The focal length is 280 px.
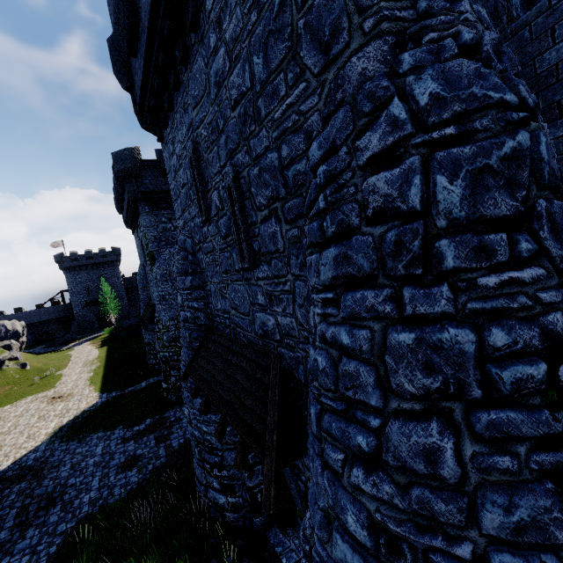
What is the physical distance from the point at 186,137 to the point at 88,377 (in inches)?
1095

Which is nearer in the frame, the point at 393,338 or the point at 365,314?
the point at 393,338

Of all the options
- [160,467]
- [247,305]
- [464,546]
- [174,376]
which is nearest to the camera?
[464,546]

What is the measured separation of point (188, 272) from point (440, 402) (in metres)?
8.47

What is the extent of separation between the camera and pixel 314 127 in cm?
343

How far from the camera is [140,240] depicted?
2238 cm

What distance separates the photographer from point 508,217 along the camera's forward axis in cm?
214

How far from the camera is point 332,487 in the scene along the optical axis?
318cm

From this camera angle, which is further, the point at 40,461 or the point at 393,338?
the point at 40,461

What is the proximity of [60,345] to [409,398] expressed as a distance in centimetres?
6021

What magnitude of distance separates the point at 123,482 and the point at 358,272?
14.8 meters

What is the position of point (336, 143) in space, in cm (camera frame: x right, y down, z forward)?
(58, -145, 296)

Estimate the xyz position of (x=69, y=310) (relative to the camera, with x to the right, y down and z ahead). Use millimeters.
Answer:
(-45800, 6164, 60688)

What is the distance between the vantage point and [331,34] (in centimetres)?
295

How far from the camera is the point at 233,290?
6918mm

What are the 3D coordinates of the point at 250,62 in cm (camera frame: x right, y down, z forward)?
(-48, -337, 434)

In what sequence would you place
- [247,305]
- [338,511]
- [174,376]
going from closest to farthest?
[338,511] < [247,305] < [174,376]

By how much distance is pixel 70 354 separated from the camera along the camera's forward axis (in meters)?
38.3

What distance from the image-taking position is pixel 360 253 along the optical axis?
2.70 m

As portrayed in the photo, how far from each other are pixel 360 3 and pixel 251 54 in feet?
7.17

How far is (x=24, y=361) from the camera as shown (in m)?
31.2

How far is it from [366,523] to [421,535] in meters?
0.52

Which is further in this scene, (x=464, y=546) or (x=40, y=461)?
(x=40, y=461)
